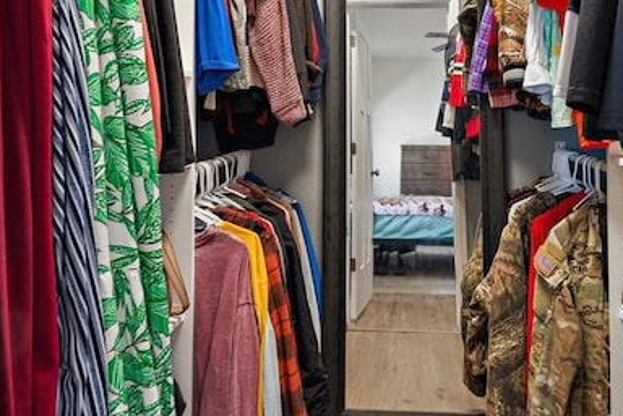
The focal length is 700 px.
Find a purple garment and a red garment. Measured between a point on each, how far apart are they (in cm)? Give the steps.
Purple garment: at (481, 54), depth ≈ 211.1 cm
Red garment: at (283, 335), depth ≈ 203.6 cm
Offset in the image plane ≈ 101.4 cm
Depth offset = 211.1 - 203.6 = 7.5 cm
Distance = √(offset in the image plane² + depth offset²) = √(101.4² + 7.5²) = 101.7 cm
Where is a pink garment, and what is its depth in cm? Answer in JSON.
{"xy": [274, 44], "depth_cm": 207.2}
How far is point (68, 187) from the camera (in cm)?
107.8
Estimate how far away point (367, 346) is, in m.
2.69
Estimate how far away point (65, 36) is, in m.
1.09
